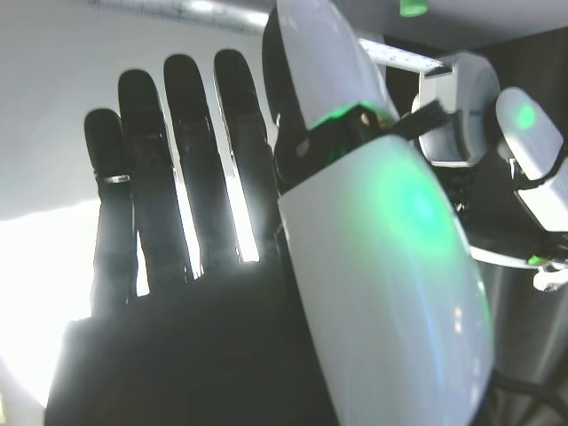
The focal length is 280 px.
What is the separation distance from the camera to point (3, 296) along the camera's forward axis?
0.961 ft

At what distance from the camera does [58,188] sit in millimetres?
293

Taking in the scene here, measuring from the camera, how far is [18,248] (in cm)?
28.8

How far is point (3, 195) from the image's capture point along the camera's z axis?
0.270 m

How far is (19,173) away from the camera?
0.273 metres

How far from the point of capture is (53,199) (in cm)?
29.3
